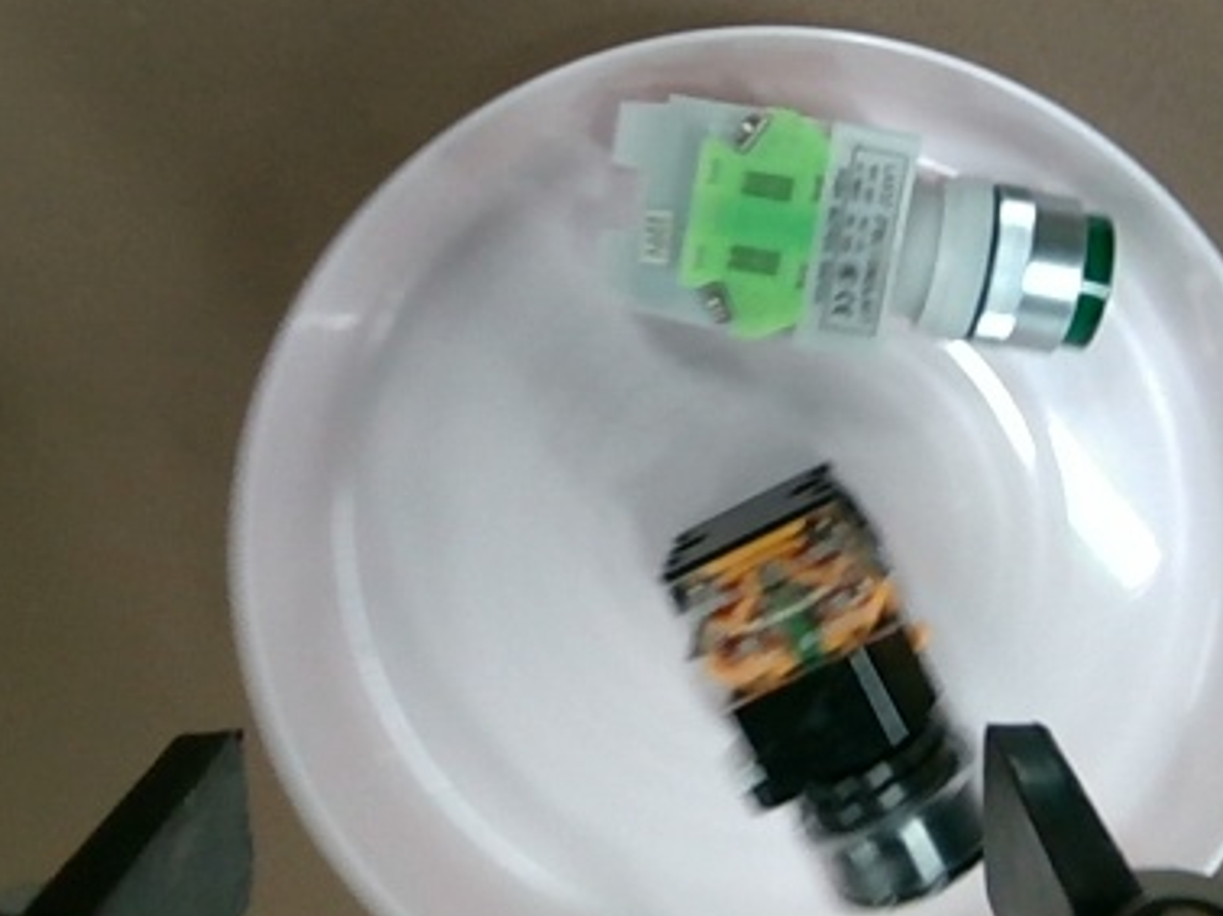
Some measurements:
What depth does the camera see the switch at?
A: 203 mm
B: 420 mm
=> A: 203 mm
What is the length of the switch at its widest or tallest, whichever is longer?
A: 69 mm
B: 34 mm
=> A: 69 mm
How wide is the switch, so I know how far to open the claw?
A: 8 mm
B: 4 mm
C: 16 mm
D: 33 mm
=> D: 33 mm
